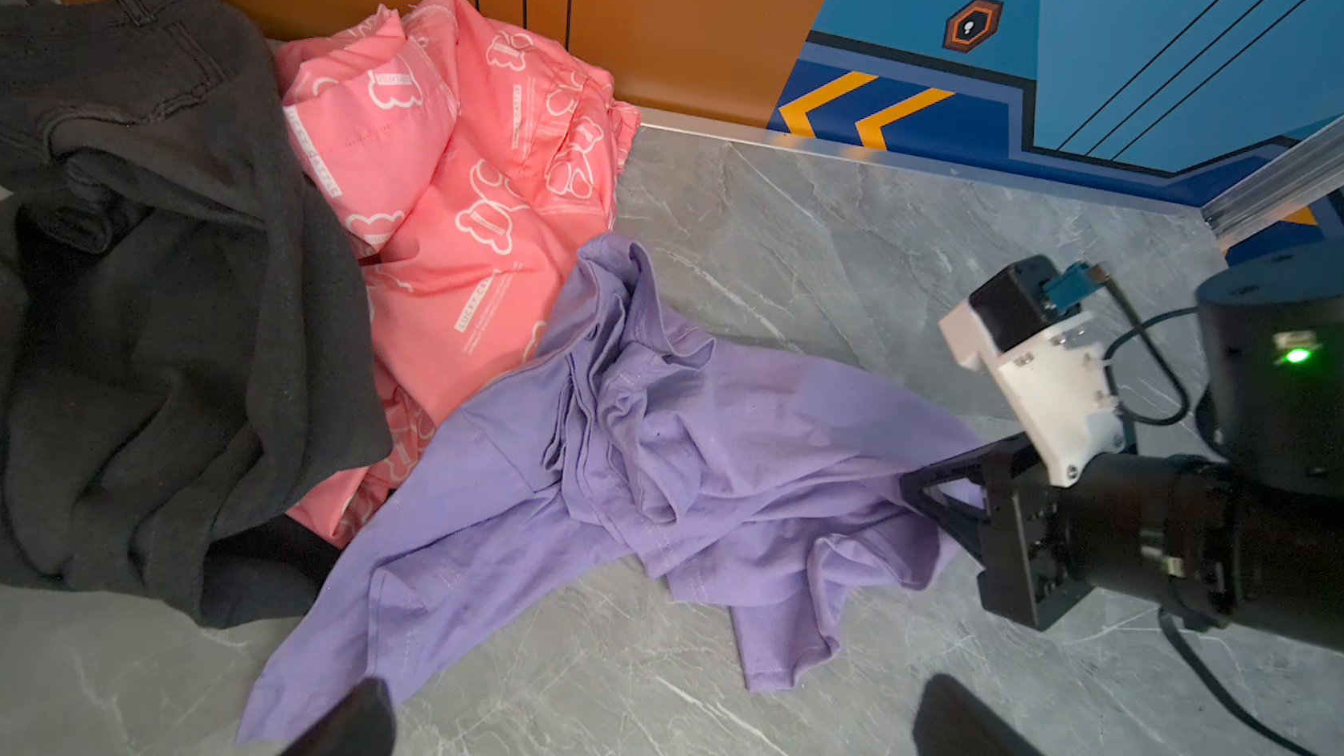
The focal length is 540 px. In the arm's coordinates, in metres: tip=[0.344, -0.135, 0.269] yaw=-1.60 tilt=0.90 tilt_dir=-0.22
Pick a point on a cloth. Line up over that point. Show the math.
Cloth: pixel (659, 445)
Where the gripper would land: (560, 670)
Gap right in the image ≈ 0.046 m
Gap up in the image ≈ 0.113 m
Image right, in the arm's axes = (cos(yaw), sin(yaw)) = (cos(-1.60), sin(-1.60)) = (-0.029, -1.000)
Image up, in the arm's axes = (-sin(yaw), cos(yaw)) = (1.000, -0.029)
Move = gap right × image right + gap up × image up = 0.046 × (-0.029, -1.000) + 0.113 × (1.000, -0.029) = (0.112, -0.049) m
New position = tip + move = (0.344, -0.135) + (0.112, -0.049) = (0.456, -0.184) m
Length of the move = √(0.112² + (-0.049)²) = 0.122 m
Lined up before the move (within 0.02 m)? 0.122 ≥ 0.02, so no
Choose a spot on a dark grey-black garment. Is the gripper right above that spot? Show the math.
Dark grey-black garment: pixel (142, 303)
Where the gripper would land: (560, 670)
Gap right in the image ≈ -0.222 m
Gap up in the image ≈ 0.160 m
Image right, in the arm's axes = (cos(yaw), sin(yaw)) = (cos(-1.60), sin(-1.60)) = (-0.029, -1.000)
Image up, in the arm's axes = (-sin(yaw), cos(yaw)) = (1.000, -0.029)
Move = gap right × image right + gap up × image up = -0.222 × (-0.029, -1.000) + 0.160 × (1.000, -0.029) = (0.166, 0.217) m
New position = tip + move = (0.344, -0.135) + (0.166, 0.217) = (0.510, 0.082) m
Length of the move = √(0.166² + 0.217²) = 0.273 m
Lined up (within 0.02 m)? 0.273 ≥ 0.02, so no
